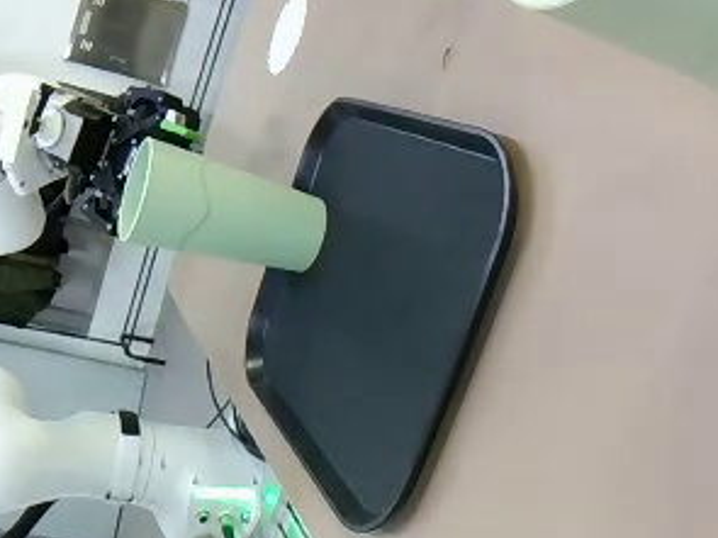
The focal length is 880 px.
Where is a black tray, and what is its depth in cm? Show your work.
Position in the image: (363, 337)
Endpoints: (318, 482), (432, 120)
Span in pixels = √((432 - 318)² + (482 - 120)²) = 380 px
Physical span ≈ 26.5 cm
Distance from the camera = focal length × physical span / span in pixels = 880 × 26.5 / 380 = 61.4 cm
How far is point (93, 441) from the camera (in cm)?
104.2
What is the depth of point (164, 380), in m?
4.382
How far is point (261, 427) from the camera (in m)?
0.766
